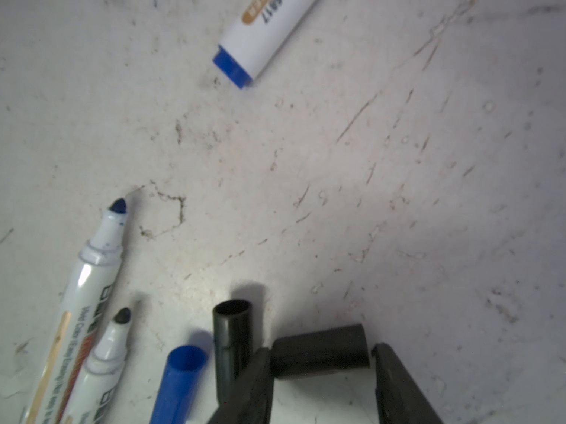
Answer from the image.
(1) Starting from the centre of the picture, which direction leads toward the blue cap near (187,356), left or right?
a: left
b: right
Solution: a
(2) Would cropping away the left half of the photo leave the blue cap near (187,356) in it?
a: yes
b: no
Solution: b
